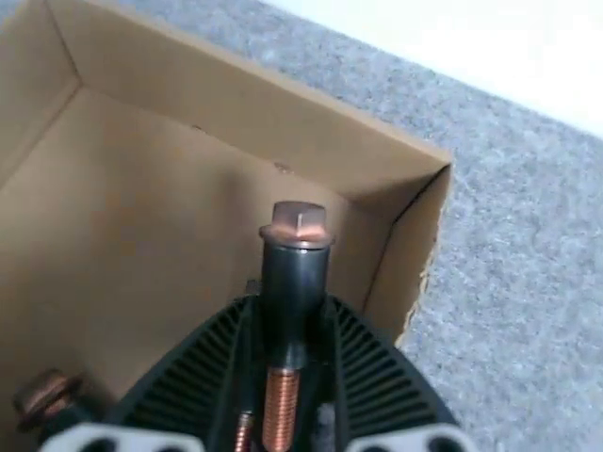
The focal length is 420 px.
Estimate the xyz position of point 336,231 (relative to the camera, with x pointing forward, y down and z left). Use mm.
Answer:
(187, 2, -11)

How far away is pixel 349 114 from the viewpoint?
14.7 centimetres

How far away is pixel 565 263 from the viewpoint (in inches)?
7.89

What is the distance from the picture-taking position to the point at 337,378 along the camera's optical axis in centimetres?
9.1

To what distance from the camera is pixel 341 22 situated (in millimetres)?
225

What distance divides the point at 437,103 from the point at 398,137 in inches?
3.58

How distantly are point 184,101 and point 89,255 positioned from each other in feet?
0.236

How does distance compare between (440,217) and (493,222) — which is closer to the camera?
(440,217)

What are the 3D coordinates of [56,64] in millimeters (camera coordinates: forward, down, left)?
(159, -60, 96)

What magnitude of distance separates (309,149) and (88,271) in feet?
0.322

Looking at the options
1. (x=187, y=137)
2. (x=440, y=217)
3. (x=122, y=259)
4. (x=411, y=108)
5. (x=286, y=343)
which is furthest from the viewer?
(x=411, y=108)

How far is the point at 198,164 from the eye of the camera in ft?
0.615

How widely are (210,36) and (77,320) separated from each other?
14.9 cm

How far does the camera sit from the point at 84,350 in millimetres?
155

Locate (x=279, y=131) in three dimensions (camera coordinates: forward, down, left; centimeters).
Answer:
(16.7, -3.7, 1.3)

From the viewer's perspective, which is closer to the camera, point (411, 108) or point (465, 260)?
point (465, 260)

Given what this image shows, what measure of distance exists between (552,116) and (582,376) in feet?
0.440

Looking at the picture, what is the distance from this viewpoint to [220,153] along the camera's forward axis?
0.190 meters

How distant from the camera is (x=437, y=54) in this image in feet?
0.726

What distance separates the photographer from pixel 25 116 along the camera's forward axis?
0.155 m

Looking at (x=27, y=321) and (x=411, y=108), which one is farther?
(x=411, y=108)

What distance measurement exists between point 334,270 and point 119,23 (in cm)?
12.2

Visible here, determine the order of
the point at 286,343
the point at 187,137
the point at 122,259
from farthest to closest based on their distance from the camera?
the point at 187,137 > the point at 122,259 > the point at 286,343
